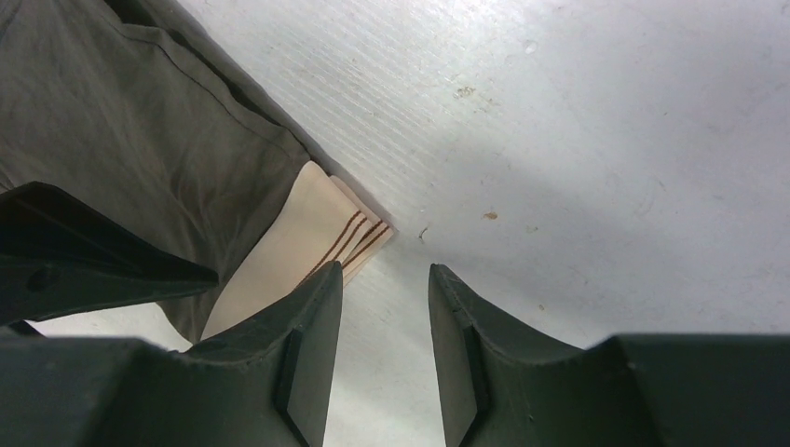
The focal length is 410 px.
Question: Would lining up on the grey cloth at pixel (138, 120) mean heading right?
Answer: no

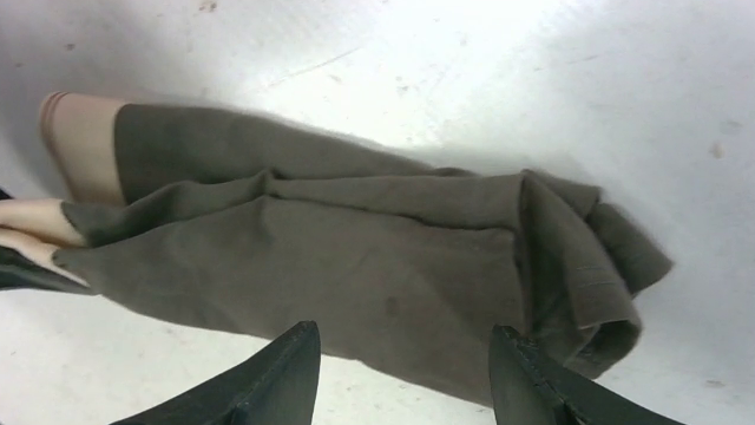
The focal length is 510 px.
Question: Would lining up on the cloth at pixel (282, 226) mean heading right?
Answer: no

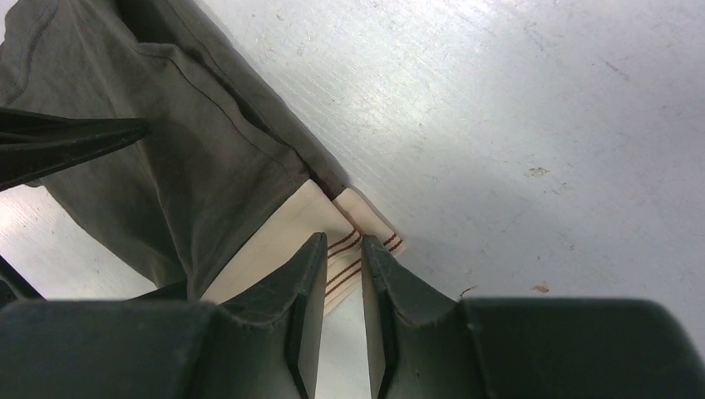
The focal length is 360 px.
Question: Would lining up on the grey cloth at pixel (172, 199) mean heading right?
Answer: no

